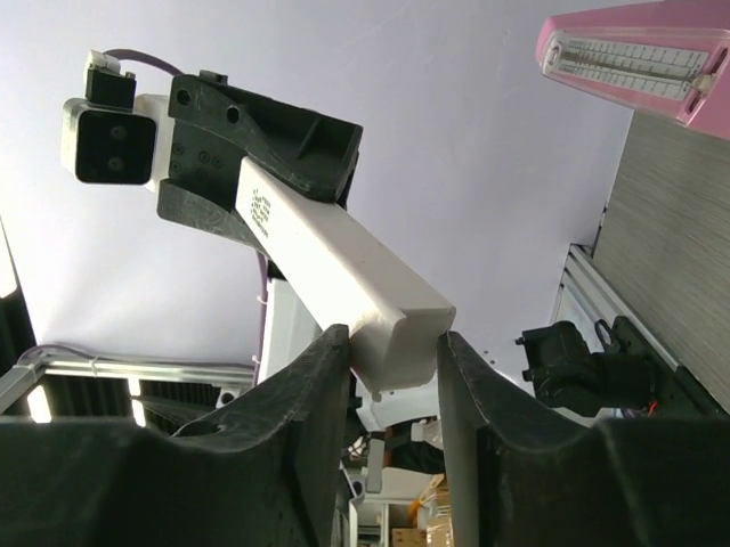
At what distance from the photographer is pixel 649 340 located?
0.540 m

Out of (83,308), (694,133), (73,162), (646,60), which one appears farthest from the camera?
(83,308)

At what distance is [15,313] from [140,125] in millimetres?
2742

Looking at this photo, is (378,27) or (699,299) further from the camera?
(378,27)

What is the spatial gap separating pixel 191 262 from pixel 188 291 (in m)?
0.056

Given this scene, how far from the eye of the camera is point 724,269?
1.413 ft

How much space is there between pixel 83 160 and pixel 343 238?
0.187m

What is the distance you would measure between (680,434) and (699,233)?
0.545m

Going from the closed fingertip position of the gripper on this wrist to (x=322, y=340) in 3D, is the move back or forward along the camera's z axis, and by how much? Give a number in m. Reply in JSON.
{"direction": "back", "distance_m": 0.026}

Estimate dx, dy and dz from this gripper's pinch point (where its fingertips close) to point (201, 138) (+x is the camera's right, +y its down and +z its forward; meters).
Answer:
(-0.099, -0.092, 0.130)

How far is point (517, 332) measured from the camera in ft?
2.874

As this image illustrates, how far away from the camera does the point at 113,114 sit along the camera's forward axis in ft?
0.916

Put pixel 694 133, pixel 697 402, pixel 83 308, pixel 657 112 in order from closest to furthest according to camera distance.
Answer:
1. pixel 657 112
2. pixel 697 402
3. pixel 694 133
4. pixel 83 308

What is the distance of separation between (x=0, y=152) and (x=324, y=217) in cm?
80.4

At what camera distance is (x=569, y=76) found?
40.9cm

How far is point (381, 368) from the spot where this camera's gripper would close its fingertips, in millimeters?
15

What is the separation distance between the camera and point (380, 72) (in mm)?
693

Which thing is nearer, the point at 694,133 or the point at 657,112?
the point at 657,112

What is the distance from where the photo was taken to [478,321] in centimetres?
87.0

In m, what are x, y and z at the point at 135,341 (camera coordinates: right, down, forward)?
(-0.413, 0.123, 0.923)

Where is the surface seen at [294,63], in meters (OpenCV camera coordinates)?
(-0.096, -0.293, 0.696)

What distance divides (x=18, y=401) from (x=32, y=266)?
0.261 metres

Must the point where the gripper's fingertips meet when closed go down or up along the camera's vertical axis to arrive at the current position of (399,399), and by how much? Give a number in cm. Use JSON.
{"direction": "down", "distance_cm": 12.2}

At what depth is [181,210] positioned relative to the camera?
279 millimetres

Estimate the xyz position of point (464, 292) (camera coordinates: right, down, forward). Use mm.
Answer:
(174, 33, 844)

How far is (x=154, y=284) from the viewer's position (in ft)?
2.844
